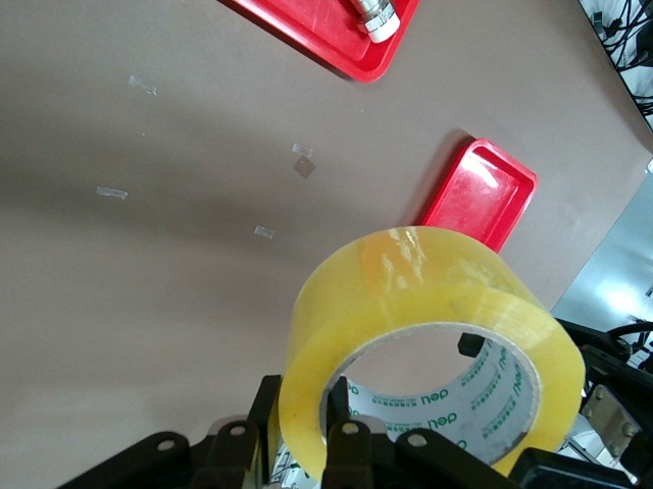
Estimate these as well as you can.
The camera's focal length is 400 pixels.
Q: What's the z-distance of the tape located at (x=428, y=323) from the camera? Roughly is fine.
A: 5 inches
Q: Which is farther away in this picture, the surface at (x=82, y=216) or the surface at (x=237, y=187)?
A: the surface at (x=237, y=187)
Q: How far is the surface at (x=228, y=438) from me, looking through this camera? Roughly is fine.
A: 4 inches
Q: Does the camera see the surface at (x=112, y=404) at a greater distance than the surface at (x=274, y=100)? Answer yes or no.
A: yes
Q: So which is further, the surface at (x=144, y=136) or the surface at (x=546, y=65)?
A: the surface at (x=546, y=65)
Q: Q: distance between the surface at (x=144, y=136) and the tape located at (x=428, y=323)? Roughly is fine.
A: 17 inches
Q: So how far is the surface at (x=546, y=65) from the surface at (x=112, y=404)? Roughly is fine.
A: 38 inches
